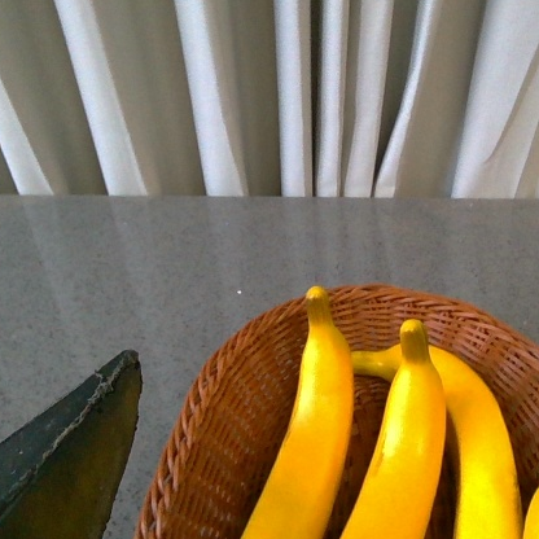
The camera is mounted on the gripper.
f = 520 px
the longest at (309, 441) left-right offset ... Left 1 cm
range to the longest at (309, 441) ... 27 cm
up/down move to align with the longest at (309, 441) (tool frame) ... Down 15 cm
